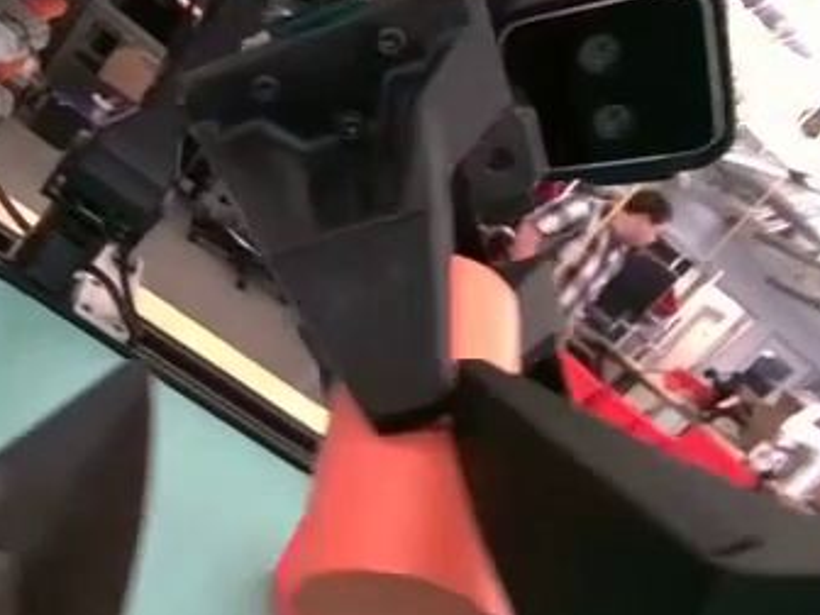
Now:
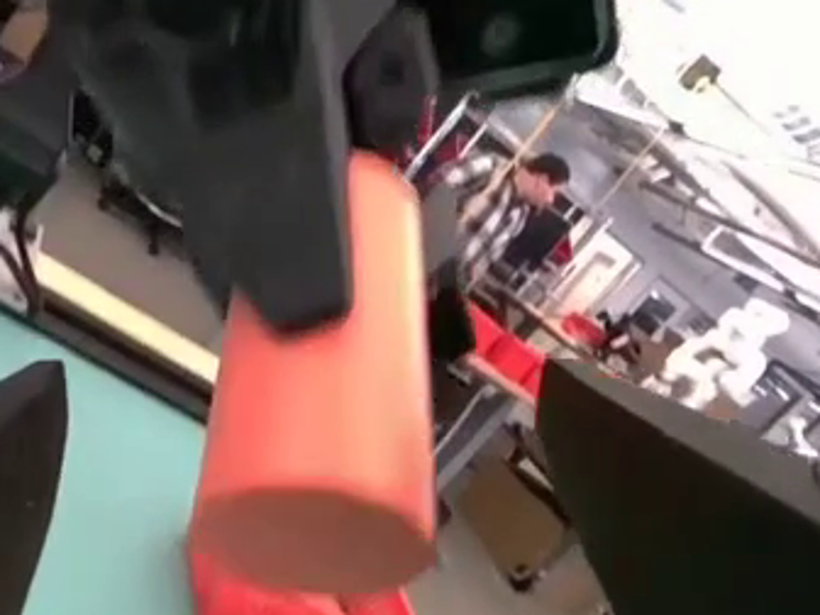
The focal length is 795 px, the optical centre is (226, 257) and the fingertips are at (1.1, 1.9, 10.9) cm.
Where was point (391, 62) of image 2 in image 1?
[500, 147]
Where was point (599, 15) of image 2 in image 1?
[715, 109]
